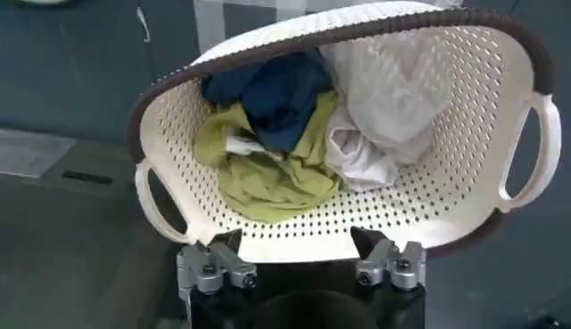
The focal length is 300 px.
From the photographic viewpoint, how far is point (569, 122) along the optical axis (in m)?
0.355

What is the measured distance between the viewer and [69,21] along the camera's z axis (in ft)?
1.044

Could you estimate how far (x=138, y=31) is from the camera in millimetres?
322

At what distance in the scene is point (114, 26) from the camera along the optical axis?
31.9cm

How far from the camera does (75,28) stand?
323mm

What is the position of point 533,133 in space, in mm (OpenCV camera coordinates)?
(309, -39, 361)

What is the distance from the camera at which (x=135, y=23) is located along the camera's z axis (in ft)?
1.040

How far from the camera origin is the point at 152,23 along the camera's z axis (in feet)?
1.035

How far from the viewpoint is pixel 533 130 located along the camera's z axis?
359 mm

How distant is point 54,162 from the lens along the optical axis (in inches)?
16.46
